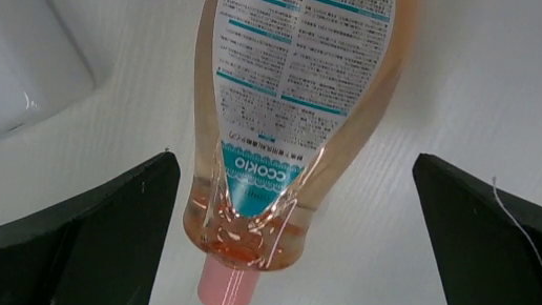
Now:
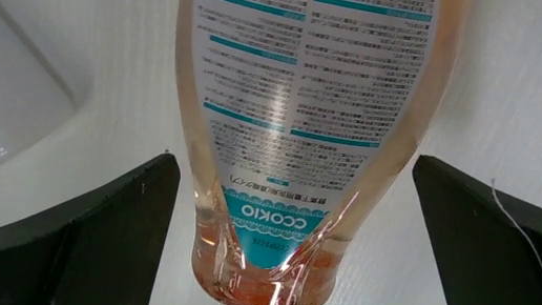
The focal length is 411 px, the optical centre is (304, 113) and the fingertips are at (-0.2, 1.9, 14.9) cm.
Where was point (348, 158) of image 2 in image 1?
[323, 122]
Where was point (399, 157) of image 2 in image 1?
[362, 130]
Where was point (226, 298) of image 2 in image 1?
[211, 250]
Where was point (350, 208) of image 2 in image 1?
[320, 168]
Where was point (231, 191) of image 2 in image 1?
[229, 146]
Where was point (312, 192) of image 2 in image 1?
[293, 149]
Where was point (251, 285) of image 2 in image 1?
[235, 233]
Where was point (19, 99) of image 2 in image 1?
[55, 67]
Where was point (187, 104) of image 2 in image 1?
[202, 74]
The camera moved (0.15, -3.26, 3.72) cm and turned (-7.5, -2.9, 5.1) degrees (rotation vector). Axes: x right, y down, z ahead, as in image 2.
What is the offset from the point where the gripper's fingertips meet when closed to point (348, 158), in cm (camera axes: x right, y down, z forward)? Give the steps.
Same point in image 1: (323, 122)
Lens distortion: small
Without the rotation = (323, 122) rotated by (7.5, 2.9, -5.1) degrees = (342, 65)
Shift in y = 65 − 158 = -93 px
Pixels from centre = 65 − 113 = -48 px
Depth = (focal length × move down − pixels from centre × move ahead) ÷ shift = (411 × (-3.26) − (-48) × 3.72) ÷ (-93) = (-1339.86 − (-178.56)) ÷ (-93) = -1161.3 ÷ (-93) = 12.5 cm
Right of the camera = (x − centre x) × depth ÷ focal length = (348 − 304) × 12.5 ÷ 411 = 1.3 cm
Down from the camera = (y − centre y) × depth ÷ focal length = (158 − 113) × 12.5 ÷ 411 = 1.4 cm
Offset = (right, down, depth) − fingertips = (1.3, 1.4, 12.5) − (-0.2, 1.9, 14.9) = (1.5, -0.5, -2.4) cm
Between the fingers? no
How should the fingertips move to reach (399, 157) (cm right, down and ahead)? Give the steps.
Same point in image 1: (362, 130)
Lens distortion: small
Without the rotation = (362, 130) rotated by (7.5, 2.9, -5.1) degrees = (383, 70)
Shift in y = 70 − 157 = -87 px
Pixels from centre = 70 − 113 = -43 px
Depth = (focal length × move down − pixels from centre × move ahead) ÷ shift = (411 × (-3.26) − (-43) × 3.72) ÷ (-87) = (-1339.86 − (-159.96)) ÷ (-87) = -1179.9 ÷ (-87) = 13.6 cm
Right of the camera = (x − centre x) × depth ÷ focal length = (399 − 304) × 13.6 ÷ 411 = 3.1 cm
Down from the camera = (y − centre y) × depth ÷ focal length = (157 − 113) × 13.6 ÷ 411 = 1.5 cm
Offset = (right, down, depth) − fingertips = (3.1, 1.5, 13.6) − (-0.2, 1.9, 14.9) = (3.3, -0.4, -1.3) cm
Between the fingers? maybe
